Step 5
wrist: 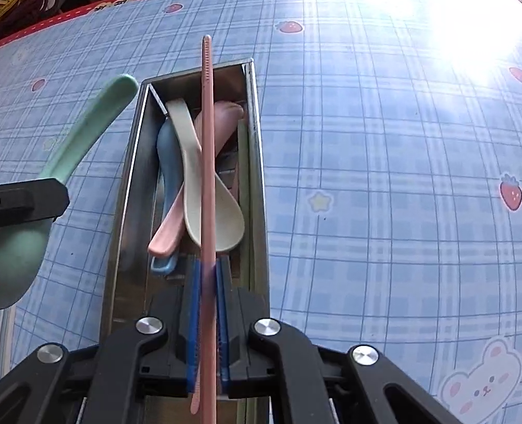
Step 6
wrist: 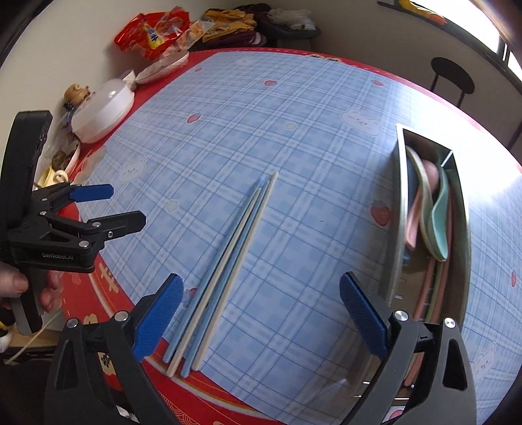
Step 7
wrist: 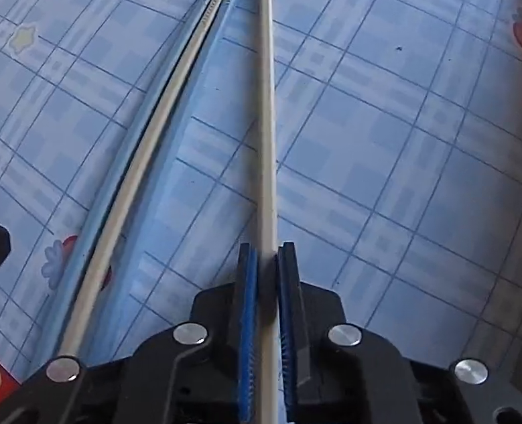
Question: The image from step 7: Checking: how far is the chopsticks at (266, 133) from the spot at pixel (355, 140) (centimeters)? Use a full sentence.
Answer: The spot at pixel (355, 140) lies at a distance from the chopsticks at (266, 133) of about 3.1 cm.

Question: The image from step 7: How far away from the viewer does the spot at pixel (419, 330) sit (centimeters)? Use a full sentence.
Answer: The range from the camera to the spot at pixel (419, 330) is 12.6 cm.

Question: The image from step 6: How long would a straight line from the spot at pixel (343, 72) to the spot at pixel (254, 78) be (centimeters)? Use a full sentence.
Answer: The 3D distance between the spot at pixel (343, 72) and the spot at pixel (254, 78) comes to 19.6 cm.

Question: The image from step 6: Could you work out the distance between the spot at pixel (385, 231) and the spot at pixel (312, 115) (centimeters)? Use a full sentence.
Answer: The spot at pixel (312, 115) lies at a distance from the spot at pixel (385, 231) of about 19.2 cm.

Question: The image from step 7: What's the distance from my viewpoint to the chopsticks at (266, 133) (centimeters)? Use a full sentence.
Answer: Judging by eye, the chopsticks at (266, 133) are 14.1 cm from the camera.

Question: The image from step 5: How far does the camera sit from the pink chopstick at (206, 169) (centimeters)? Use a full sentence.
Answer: The pink chopstick at (206, 169) sits 13.6 cm from the camera.

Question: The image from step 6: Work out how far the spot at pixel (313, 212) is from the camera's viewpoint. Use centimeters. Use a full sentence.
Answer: The spot at pixel (313, 212) lies at roughly 19.9 cm from the camera.

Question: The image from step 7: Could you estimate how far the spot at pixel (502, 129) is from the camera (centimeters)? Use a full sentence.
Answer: The depth of the spot at pixel (502, 129) is 13.3 cm.

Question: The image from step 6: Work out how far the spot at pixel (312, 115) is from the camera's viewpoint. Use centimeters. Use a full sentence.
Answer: The camera sees the spot at pixel (312, 115) at a depth of 26.3 cm.

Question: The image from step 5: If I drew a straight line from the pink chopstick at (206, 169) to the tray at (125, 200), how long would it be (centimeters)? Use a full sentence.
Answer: The pink chopstick at (206, 169) and the tray at (125, 200) are 8.8 cm apart.

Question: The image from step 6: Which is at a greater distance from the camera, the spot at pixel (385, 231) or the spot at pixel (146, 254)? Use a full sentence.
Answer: Of the spot at pixel (385, 231) and the spot at pixel (146, 254), the one with the larger depth is the spot at pixel (146, 254).

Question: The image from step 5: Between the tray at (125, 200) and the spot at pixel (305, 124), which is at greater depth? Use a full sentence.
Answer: Of the two, the tray at (125, 200) and the spot at pixel (305, 124), the farther is the spot at pixel (305, 124).

